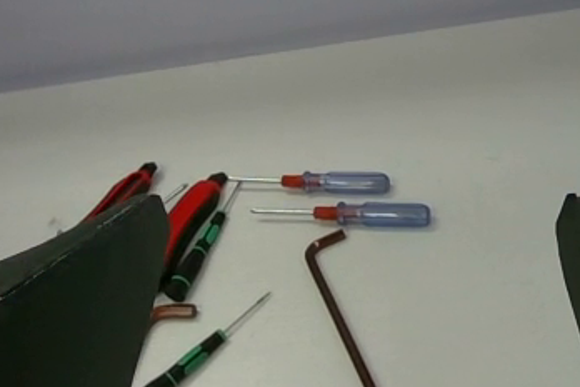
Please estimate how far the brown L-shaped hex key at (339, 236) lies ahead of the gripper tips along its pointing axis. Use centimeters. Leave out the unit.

21.1

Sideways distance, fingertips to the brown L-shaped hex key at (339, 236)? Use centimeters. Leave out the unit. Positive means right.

-1.7

